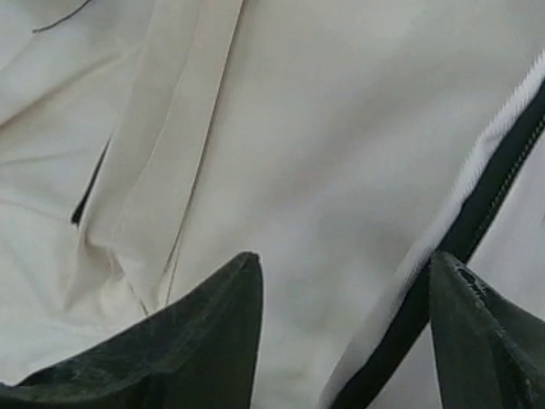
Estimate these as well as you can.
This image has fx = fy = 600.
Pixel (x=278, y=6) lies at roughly 10.0 in from the camera.
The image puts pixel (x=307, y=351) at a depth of 9.0 in.
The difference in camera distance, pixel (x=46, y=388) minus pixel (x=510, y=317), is -1.0 in.
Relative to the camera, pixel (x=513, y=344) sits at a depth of 3.3 in.
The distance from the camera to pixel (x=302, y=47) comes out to 9.7 in.
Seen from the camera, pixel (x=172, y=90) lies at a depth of 9.7 in.
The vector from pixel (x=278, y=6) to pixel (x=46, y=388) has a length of 8.4 in.
